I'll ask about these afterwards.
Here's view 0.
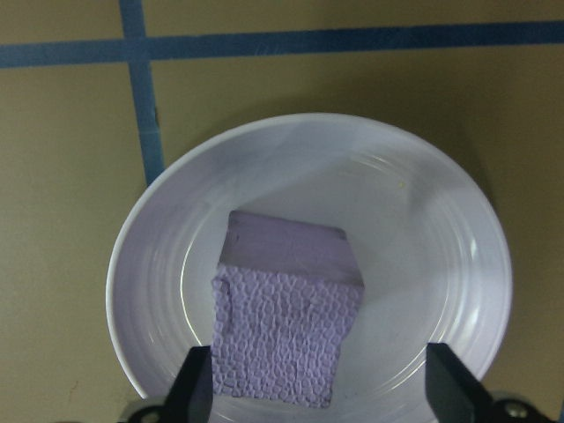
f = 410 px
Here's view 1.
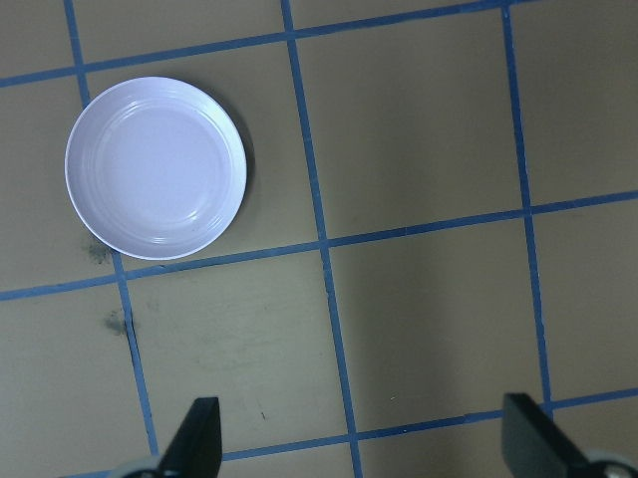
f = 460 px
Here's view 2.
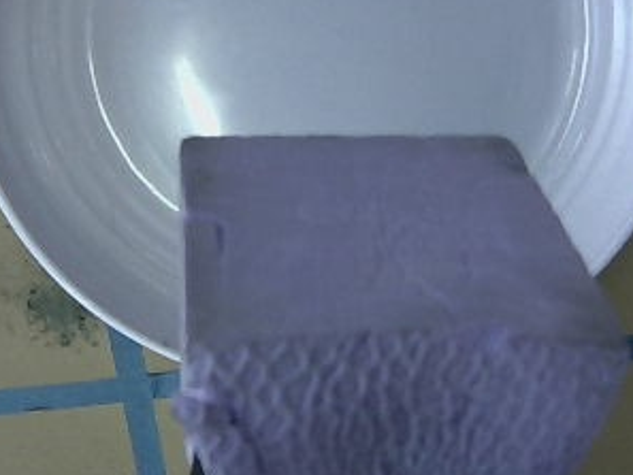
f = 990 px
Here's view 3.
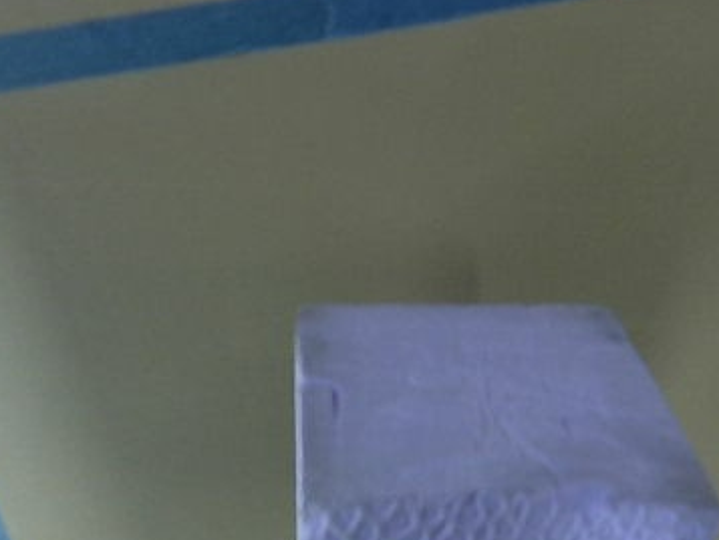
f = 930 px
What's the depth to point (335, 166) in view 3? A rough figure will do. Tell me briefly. Approximately 18 cm.
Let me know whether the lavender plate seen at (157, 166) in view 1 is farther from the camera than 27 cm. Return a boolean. true
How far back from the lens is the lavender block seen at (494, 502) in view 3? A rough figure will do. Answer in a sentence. It's roughly 12 cm from the lens.
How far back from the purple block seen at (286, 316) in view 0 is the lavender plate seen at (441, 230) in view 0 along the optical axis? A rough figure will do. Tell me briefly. Just about 5 cm.
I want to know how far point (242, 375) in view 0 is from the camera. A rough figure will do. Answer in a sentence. I'd estimate 16 cm.
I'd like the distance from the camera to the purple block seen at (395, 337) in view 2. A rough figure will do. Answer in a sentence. The camera is 12 cm from the purple block seen at (395, 337) in view 2.
